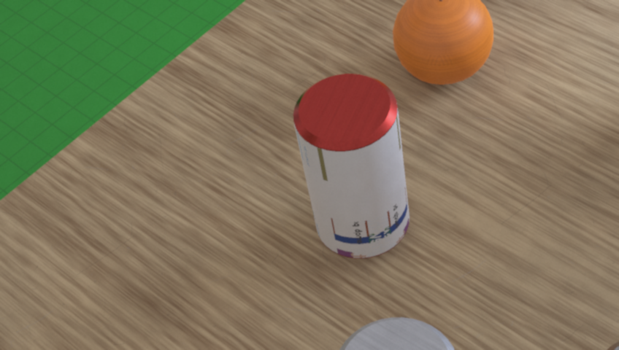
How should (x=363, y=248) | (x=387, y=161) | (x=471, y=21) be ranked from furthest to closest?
(x=471, y=21), (x=363, y=248), (x=387, y=161)

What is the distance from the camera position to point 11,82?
208.3 centimetres

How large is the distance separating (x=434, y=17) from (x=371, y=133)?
0.565 ft

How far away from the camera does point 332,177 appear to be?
0.711 metres

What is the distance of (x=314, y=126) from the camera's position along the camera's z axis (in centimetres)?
69.9

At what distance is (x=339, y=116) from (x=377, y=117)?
0.024 metres

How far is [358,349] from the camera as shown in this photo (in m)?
0.593

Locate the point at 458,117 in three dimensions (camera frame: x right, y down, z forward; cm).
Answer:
(11.3, -4.3, 85.1)

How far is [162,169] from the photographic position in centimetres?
85.8

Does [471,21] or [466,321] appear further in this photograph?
[471,21]

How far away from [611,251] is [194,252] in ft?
0.946

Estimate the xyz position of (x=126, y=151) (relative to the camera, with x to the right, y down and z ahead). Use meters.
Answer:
(-0.142, -0.018, 0.875)

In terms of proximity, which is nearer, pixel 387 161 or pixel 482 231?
pixel 387 161

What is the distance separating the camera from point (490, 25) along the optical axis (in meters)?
0.842

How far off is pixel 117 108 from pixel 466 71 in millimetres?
281

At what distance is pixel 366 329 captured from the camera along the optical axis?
0.600 metres

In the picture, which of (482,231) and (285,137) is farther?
(285,137)

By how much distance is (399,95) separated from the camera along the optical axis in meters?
0.874

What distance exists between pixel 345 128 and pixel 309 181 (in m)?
0.059

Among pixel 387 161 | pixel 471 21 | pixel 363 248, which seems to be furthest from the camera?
pixel 471 21

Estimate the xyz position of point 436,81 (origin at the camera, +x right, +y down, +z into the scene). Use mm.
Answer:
(96, -71, 849)

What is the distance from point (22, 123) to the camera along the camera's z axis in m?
2.010

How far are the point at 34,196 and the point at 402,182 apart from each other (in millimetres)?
293
